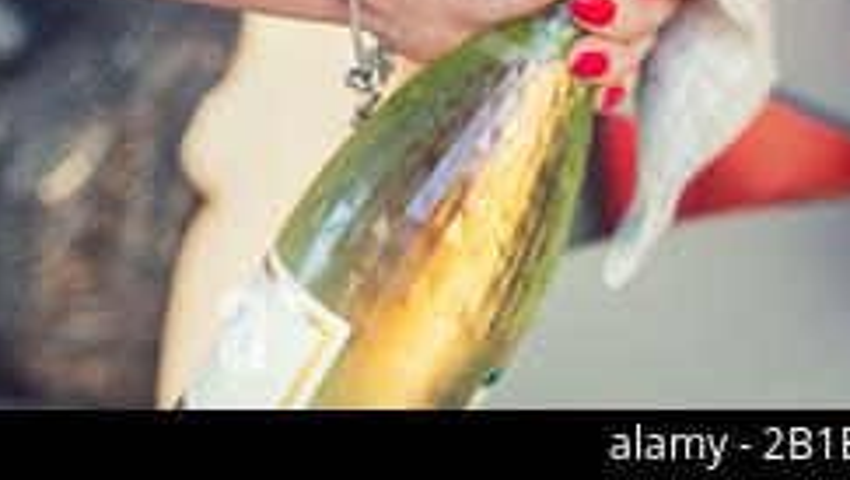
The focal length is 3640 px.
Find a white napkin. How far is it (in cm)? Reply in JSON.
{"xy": [704, 68], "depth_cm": 111.6}
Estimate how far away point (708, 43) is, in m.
1.117
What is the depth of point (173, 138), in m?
1.597
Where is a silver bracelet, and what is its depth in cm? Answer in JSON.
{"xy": [365, 47], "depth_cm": 120.6}
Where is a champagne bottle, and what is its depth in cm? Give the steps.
Location: (418, 240)
Edges: (267, 408), (578, 29)
Span in pixels = √((578 − 267)² + (408 − 29)²) = 490 px
Real span ≈ 15.4 cm
Distance from the camera = focal length × real span / span in pixels = 3640 × 15.4 / 490 = 114.4 cm
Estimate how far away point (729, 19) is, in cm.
111.7
